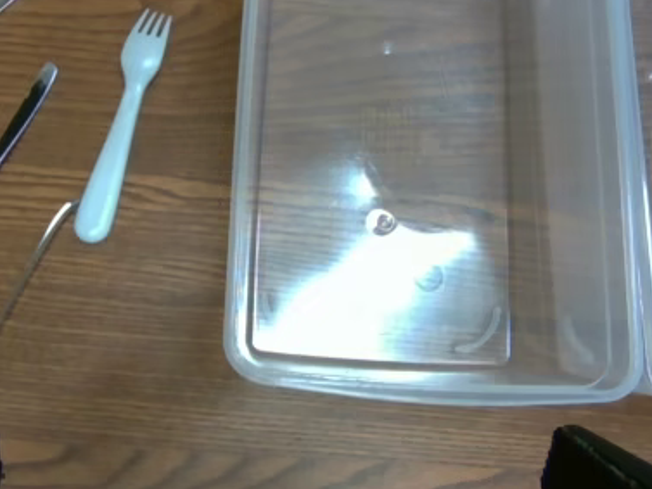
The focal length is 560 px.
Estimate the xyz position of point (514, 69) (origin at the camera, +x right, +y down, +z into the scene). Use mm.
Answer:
(127, -118, 393)

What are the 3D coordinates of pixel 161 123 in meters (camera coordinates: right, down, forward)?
(-0.105, -0.077, 0.349)

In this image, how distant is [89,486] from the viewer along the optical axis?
30.1cm

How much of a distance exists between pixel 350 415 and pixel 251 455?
2.41 inches

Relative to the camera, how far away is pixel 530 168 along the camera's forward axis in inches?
14.92

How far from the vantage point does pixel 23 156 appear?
1.086ft

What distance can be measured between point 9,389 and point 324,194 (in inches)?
8.59

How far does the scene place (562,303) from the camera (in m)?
0.364

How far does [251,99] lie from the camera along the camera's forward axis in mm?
356

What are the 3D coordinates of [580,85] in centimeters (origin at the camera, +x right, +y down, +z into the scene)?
(13.6, -8.6, 31.5)

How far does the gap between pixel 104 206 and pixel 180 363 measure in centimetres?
10.5

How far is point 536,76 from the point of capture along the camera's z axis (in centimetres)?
39.4

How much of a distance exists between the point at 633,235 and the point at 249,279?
0.200 m

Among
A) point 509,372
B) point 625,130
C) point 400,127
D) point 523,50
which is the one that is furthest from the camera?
point 523,50

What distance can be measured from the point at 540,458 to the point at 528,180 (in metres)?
0.172

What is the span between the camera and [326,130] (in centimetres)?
36.4

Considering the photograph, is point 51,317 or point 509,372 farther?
point 509,372

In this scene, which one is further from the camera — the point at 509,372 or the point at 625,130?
the point at 509,372

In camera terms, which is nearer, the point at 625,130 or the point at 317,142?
the point at 625,130

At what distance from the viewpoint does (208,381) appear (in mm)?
322

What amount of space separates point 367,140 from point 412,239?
0.070 m

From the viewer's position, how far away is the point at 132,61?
0.349m

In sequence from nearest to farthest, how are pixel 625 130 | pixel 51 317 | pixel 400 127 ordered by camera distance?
1. pixel 625 130
2. pixel 51 317
3. pixel 400 127
